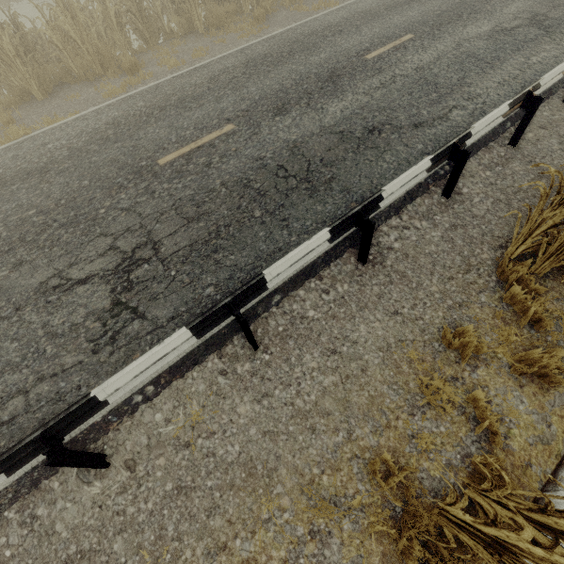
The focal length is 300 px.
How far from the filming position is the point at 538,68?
667 cm

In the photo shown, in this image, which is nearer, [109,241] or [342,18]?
[109,241]

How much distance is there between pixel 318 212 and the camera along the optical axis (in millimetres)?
4889

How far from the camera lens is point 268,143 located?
233 inches

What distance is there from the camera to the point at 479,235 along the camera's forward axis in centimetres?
456

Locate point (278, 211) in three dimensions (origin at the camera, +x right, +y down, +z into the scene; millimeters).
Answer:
(-57, -1165, 4953)

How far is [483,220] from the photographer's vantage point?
15.5 ft

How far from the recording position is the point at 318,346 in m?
3.87

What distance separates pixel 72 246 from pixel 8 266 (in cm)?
96

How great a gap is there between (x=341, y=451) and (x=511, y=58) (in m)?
9.27

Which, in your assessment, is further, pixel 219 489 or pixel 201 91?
pixel 201 91

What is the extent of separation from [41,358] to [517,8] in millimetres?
13803

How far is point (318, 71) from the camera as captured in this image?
7374 mm

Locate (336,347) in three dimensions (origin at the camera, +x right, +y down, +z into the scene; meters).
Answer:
(0.70, 0.84, 3.83)

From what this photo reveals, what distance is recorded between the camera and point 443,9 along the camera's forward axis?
8.74m

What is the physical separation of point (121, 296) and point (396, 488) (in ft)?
13.5

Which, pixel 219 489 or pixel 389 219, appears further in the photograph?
pixel 389 219

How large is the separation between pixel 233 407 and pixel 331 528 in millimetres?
1524

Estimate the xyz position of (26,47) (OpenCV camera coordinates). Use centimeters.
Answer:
(-696, -640, 828)

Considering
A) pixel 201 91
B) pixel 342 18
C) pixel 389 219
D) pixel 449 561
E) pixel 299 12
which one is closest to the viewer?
pixel 449 561

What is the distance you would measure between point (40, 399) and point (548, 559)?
4.81 meters

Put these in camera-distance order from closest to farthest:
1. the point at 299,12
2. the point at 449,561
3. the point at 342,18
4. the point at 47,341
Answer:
the point at 449,561
the point at 47,341
the point at 342,18
the point at 299,12

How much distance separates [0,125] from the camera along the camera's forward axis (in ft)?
26.2
